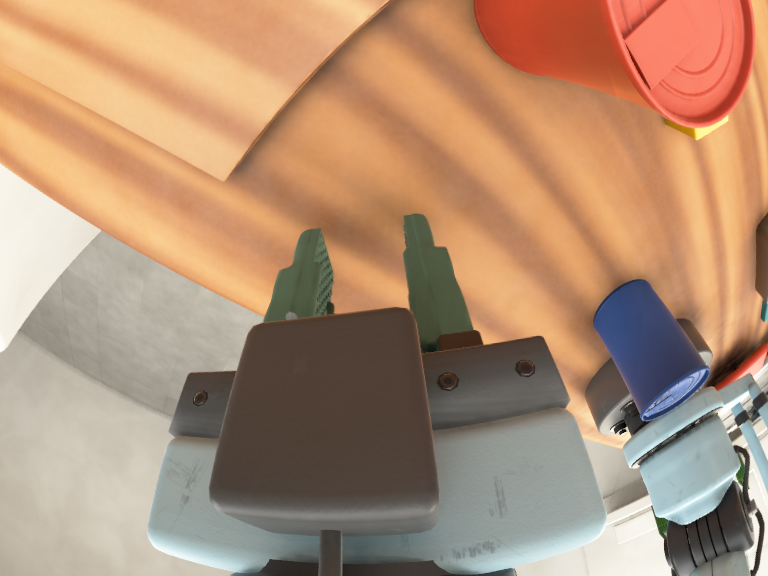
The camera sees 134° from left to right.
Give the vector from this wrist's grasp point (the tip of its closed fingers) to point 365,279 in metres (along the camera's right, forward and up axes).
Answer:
(-0.002, 0.036, -0.015)

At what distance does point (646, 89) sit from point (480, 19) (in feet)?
0.289

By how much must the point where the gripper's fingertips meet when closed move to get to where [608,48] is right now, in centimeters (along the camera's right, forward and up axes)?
(5.7, -11.1, 3.1)

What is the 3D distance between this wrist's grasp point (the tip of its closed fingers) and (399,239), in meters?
0.026

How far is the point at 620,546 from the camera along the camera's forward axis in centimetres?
103.2

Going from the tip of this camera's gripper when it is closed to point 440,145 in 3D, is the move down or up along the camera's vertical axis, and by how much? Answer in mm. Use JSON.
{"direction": "up", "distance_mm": 46}

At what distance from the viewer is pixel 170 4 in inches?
3.02

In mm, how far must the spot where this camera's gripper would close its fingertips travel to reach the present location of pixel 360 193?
26

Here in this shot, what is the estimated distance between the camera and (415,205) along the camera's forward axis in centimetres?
16.2

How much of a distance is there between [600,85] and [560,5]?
2.6 centimetres

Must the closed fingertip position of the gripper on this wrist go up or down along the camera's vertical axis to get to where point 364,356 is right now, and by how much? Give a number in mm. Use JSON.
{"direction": "down", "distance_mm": 31}

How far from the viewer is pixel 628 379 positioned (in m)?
0.180

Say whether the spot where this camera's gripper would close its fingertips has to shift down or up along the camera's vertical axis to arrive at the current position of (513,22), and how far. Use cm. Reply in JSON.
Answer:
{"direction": "up", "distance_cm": 6.6}

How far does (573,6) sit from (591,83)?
0.099 ft

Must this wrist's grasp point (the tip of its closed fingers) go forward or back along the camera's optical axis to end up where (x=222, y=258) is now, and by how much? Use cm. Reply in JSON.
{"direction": "forward", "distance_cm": 2.1}

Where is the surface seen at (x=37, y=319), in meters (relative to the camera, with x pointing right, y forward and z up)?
(-2.615, 1.484, -0.238)

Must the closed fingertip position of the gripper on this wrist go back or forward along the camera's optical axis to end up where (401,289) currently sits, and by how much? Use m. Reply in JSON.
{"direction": "forward", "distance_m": 0.042}

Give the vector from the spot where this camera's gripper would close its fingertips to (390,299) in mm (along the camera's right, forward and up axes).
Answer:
(12, 47, -27)

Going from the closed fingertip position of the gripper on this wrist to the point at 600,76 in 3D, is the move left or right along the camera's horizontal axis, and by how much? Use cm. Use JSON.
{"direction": "right", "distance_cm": 6.4}

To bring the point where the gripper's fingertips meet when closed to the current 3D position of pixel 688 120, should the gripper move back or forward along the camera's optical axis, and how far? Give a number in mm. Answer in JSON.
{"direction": "back", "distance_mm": 108}
